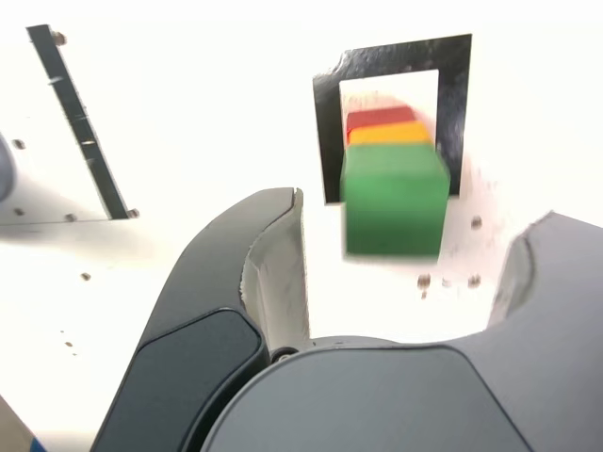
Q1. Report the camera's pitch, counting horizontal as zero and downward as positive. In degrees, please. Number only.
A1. 59

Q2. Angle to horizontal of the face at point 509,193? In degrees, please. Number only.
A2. 0

